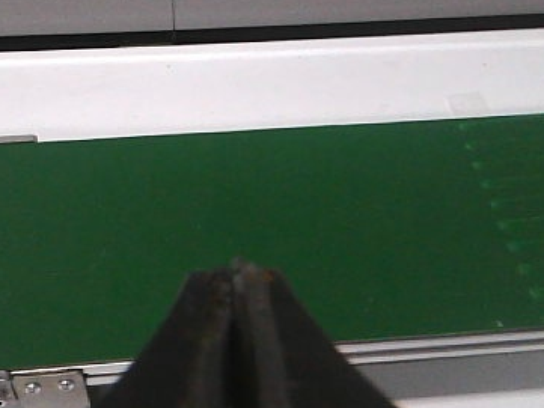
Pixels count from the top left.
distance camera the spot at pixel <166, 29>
0.600 metres

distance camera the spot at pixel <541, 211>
0.427 metres

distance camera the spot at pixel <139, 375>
0.084 metres

